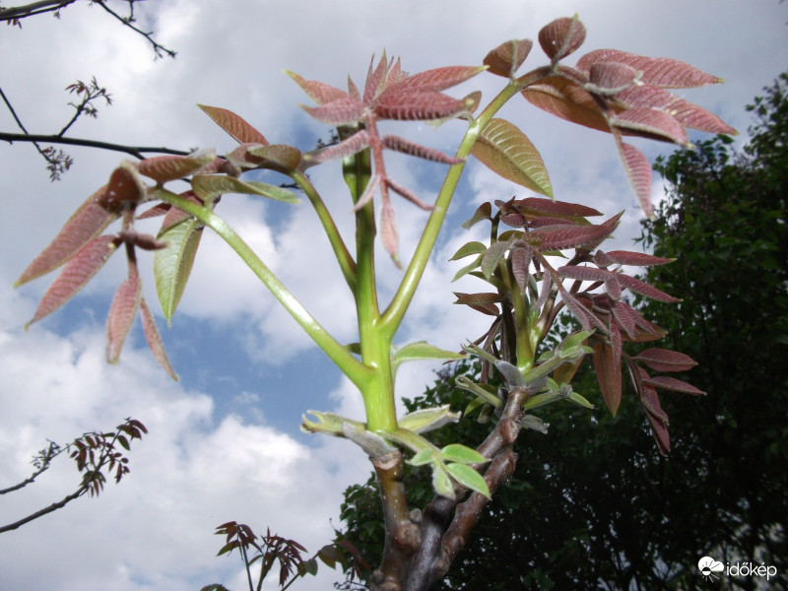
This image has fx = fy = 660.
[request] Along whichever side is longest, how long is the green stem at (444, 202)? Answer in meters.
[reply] 0.135
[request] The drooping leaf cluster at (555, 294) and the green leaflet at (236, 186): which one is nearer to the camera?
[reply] green leaflet
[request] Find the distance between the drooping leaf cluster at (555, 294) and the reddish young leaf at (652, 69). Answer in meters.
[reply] 0.126
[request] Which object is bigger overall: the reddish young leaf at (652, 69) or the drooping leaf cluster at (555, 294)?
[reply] drooping leaf cluster
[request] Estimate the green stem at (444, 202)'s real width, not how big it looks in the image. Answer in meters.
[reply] 0.006
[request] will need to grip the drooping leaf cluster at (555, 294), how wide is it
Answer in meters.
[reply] 0.116
